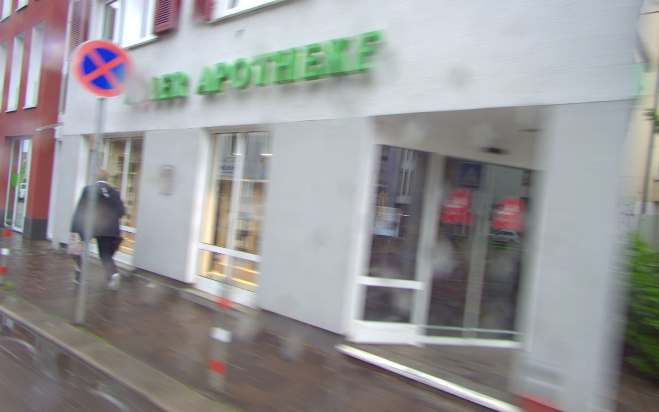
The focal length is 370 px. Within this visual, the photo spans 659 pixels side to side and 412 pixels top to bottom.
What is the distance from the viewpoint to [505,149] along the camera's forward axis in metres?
4.28

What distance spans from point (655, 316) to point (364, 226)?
3.16m

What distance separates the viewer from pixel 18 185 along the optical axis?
10.2 m

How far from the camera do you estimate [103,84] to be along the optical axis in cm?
401

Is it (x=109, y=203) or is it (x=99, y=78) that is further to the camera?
(x=109, y=203)

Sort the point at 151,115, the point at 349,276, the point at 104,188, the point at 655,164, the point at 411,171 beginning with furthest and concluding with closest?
the point at 655,164
the point at 411,171
the point at 151,115
the point at 104,188
the point at 349,276

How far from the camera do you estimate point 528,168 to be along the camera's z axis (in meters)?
4.34

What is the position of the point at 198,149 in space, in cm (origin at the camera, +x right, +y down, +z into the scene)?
(-188, -78, 541)

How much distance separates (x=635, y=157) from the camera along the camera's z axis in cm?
255

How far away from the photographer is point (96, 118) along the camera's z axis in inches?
289

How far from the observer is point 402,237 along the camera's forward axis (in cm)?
769

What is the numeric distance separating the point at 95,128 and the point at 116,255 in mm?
2868

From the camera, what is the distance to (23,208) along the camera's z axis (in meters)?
9.69

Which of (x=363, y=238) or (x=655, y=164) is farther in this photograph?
(x=655, y=164)

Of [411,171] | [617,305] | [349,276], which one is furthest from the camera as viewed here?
[411,171]

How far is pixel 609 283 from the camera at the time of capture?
2572 millimetres

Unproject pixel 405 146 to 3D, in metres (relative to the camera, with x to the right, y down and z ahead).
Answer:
(0.84, -0.62, 4.05)

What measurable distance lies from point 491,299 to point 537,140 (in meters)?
5.02

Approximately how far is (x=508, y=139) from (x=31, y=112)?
10894 mm

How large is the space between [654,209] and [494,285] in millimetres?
11342

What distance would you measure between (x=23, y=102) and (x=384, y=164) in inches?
388

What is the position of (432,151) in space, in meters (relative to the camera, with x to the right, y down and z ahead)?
(1.14, -0.58, 4.12)

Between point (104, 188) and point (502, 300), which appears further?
point (502, 300)
